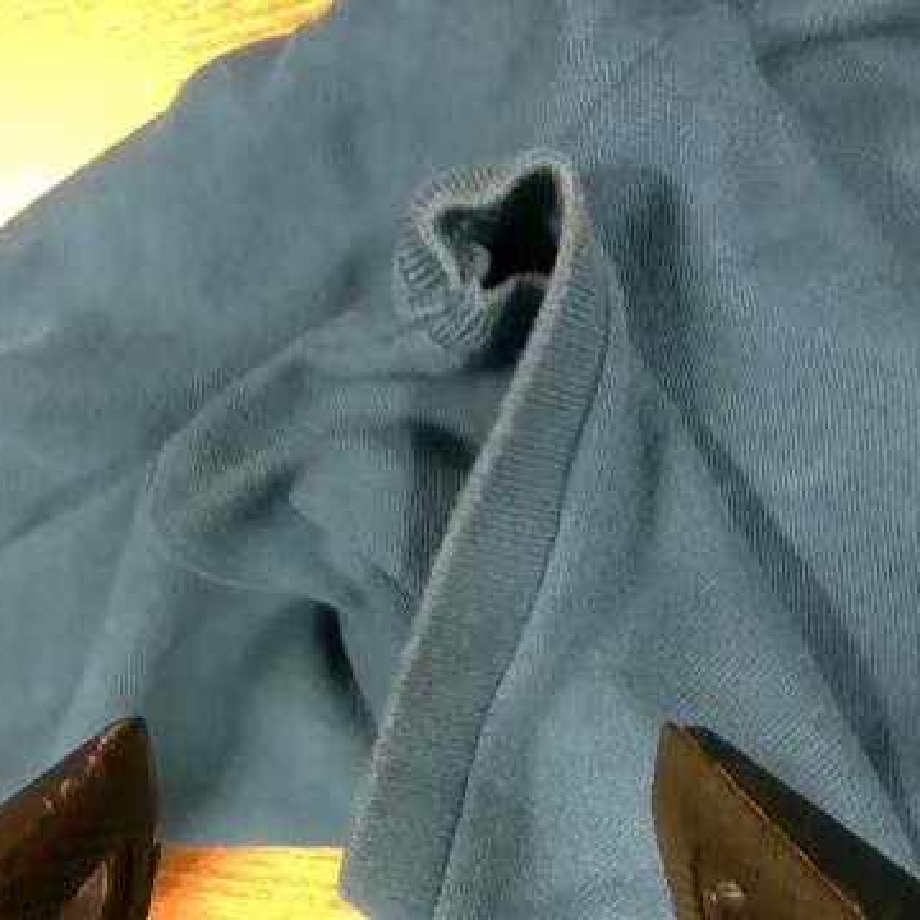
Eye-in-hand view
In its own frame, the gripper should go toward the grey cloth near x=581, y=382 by 2.9 centimetres to the right and 1.9 centimetres up.
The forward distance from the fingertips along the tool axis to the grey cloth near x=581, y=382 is 7.8 centimetres.
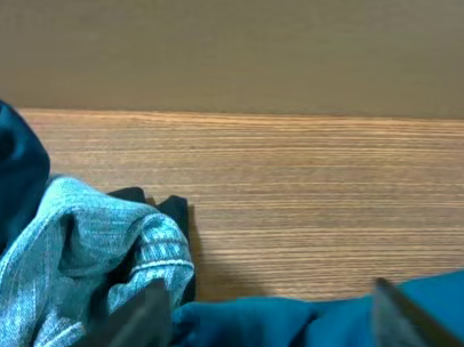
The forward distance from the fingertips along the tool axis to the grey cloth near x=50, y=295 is 1.0 centimetres.
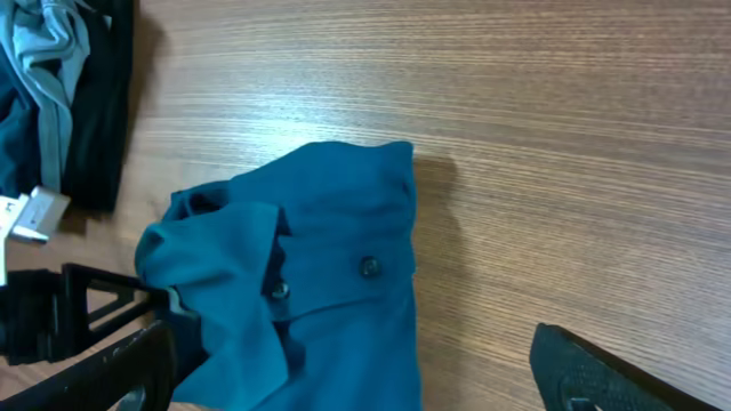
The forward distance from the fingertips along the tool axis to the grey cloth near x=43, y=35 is 30.4 centimetres.
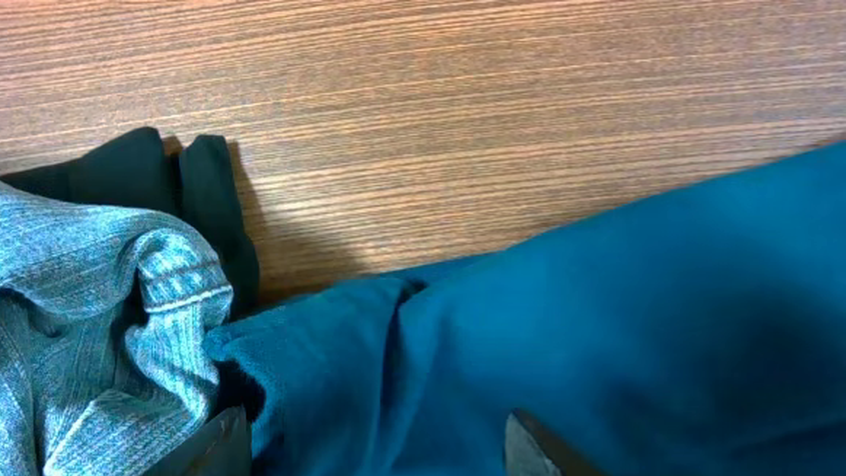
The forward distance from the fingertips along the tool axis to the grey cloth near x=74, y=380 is 1.7 centimetres.
